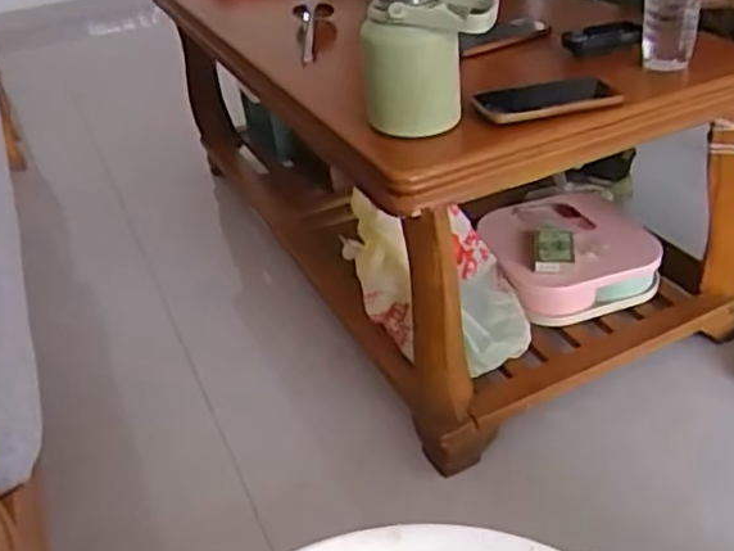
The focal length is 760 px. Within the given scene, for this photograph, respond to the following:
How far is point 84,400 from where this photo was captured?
3.924ft

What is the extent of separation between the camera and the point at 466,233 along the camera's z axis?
1068 mm

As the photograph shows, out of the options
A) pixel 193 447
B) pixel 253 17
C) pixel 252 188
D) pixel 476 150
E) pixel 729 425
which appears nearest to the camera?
pixel 476 150

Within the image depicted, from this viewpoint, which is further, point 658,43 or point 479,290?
point 479,290

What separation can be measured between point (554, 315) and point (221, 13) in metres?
0.918

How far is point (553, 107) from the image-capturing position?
2.645 ft

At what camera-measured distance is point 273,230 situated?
5.179 ft

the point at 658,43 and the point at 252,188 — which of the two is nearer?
the point at 658,43

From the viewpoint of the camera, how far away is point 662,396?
3.511 ft

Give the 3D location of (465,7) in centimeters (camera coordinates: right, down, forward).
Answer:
(10.2, -27.9, 78.8)

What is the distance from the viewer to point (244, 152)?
1.766 m

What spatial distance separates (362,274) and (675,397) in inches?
18.92

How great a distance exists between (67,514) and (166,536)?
0.482 feet

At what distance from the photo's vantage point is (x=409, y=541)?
329 millimetres

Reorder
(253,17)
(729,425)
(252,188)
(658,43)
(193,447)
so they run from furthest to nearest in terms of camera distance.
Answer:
(252,188) > (253,17) > (193,447) > (729,425) > (658,43)

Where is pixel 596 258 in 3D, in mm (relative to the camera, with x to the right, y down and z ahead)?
(332, -24, 1083)

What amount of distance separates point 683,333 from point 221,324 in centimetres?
137.4

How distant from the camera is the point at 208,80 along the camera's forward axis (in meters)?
1.730

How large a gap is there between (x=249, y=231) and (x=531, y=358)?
95.1 centimetres

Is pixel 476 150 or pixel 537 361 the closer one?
pixel 476 150

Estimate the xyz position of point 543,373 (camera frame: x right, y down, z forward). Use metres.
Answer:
(0.235, 0.130, 0.996)

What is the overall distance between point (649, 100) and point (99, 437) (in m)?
0.914

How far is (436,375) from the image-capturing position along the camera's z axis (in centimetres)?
90.1
